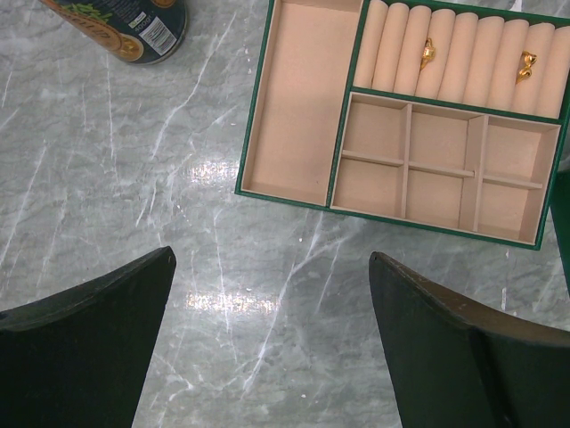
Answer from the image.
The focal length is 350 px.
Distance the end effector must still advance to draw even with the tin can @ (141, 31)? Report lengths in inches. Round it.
6 inches

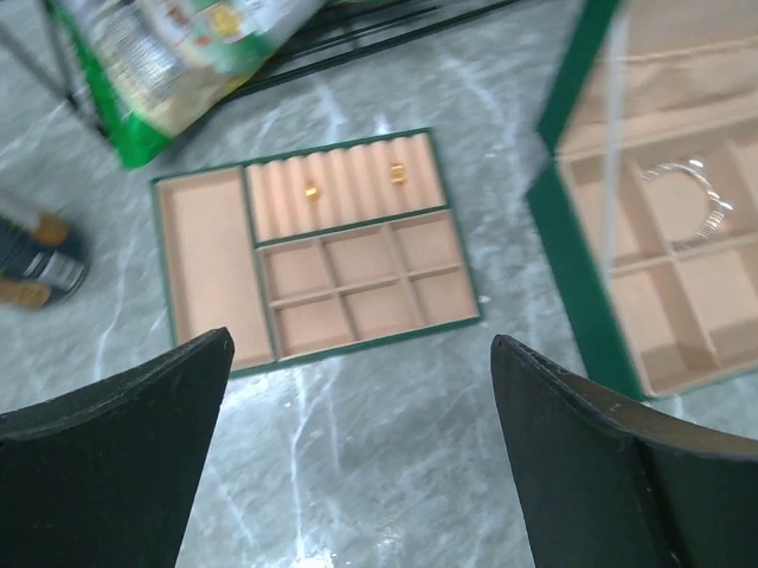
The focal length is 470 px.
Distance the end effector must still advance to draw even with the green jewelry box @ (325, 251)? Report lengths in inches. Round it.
6 inches

